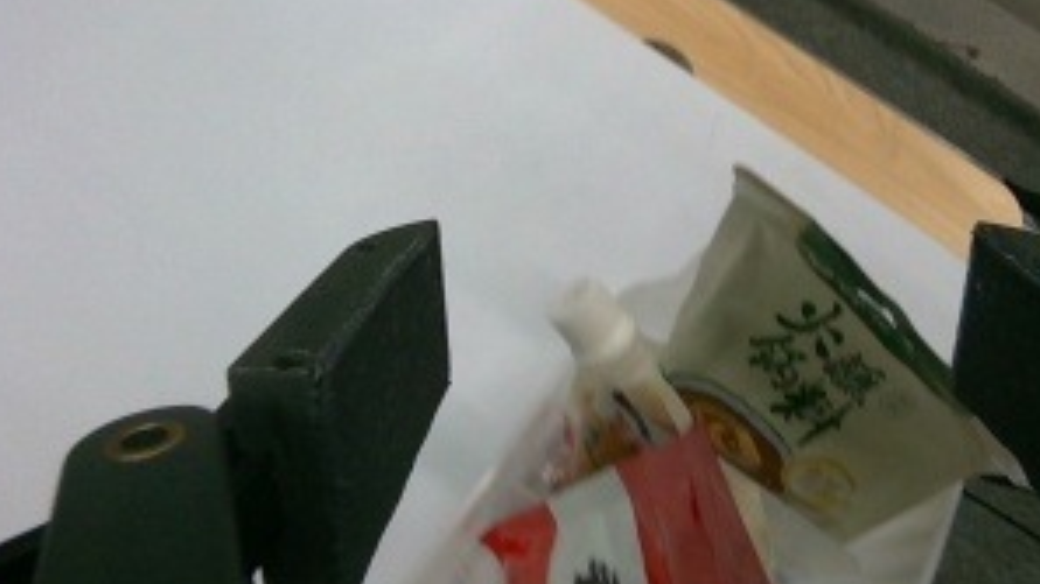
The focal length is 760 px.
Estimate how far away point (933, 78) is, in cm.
138.2
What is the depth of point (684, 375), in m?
0.307
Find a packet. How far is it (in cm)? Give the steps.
Location: (810, 379)
Edges: (701, 269), (926, 494)
Size in the image = sqrt((926 - 701)**2 + (494 - 269)**2) = 318 px
Real size ~ 11.7 cm
Distance from the camera = focal length * real size / size in the image = 760 * 11.7 / 318 = 28.0 cm
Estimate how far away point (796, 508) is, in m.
0.295
